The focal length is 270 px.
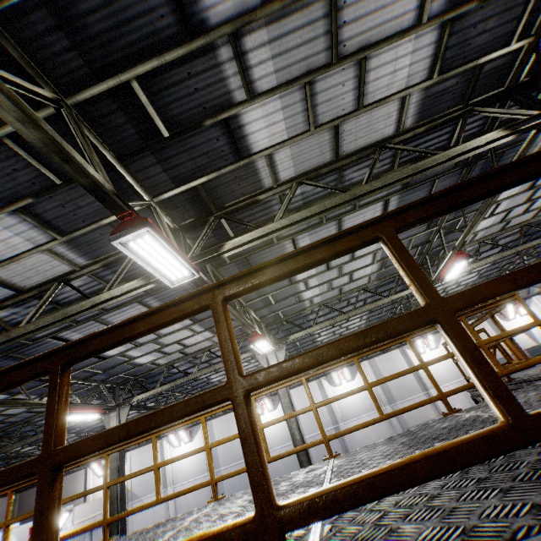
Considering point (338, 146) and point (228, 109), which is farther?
point (338, 146)

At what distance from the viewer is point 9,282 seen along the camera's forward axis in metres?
5.85

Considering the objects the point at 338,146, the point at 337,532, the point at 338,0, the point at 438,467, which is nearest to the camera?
the point at 438,467

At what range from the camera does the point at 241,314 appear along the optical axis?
332 inches

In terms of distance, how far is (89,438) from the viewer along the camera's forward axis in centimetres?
131

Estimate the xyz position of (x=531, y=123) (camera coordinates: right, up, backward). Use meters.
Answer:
(4.86, 2.73, -5.04)

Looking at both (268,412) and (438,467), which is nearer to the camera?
(438,467)

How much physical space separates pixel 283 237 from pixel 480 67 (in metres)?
5.18

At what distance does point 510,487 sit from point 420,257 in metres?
11.9

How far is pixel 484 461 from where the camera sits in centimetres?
96

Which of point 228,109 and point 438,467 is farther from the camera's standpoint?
point 228,109

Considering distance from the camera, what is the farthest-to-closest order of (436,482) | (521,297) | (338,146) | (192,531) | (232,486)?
(521,297)
(232,486)
(338,146)
(192,531)
(436,482)

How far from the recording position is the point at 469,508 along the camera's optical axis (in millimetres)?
1220

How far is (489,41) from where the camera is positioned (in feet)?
15.5

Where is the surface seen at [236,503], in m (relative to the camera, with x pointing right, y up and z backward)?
(-0.44, -3.02, -3.51)

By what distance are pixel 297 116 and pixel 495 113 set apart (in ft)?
13.5

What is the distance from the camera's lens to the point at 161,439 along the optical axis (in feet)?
84.2

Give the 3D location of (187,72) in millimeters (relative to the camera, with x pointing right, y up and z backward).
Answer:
(-1153, 2745, -3746)

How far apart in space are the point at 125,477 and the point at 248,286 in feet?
18.0

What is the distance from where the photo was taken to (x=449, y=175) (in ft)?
24.7

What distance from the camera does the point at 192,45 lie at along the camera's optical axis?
3467 millimetres

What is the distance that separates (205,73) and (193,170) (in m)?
1.58

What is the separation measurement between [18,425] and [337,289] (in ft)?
54.4
